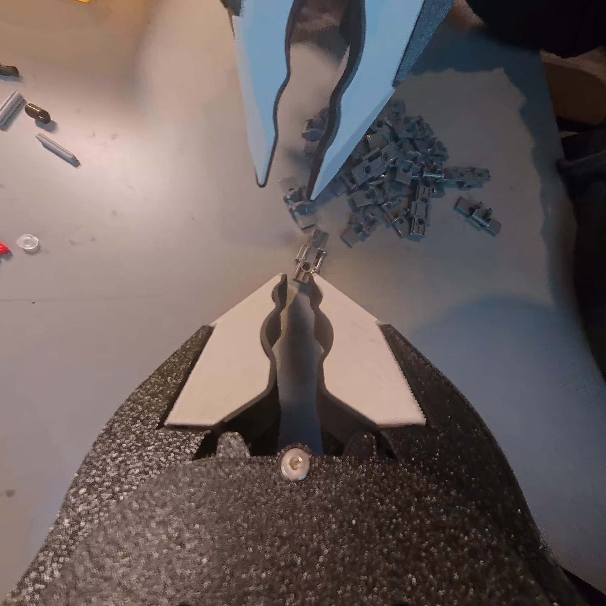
Query: What is the direct line distance between the spot at (x=3, y=323) and the spot at (x=361, y=213) (millimetres)?
Result: 211 mm
Query: The spot at (x=8, y=36) — depth (millimetres)?
Result: 163 mm
Query: Length of the straight line joining the spot at (x=147, y=228) and the spot at (x=348, y=338) (millimetres)?
Result: 138 mm
Query: Given the spot at (x=249, y=334) and the spot at (x=147, y=228), return the one closer to the camera.
Result: the spot at (x=249, y=334)
Query: How far does the spot at (x=348, y=338) lie from the point of view of this shot (millimetres)?
Result: 90 mm
Query: What's the z-distance of the spot at (x=425, y=389) from the camera (millimetres)?
Result: 73 mm
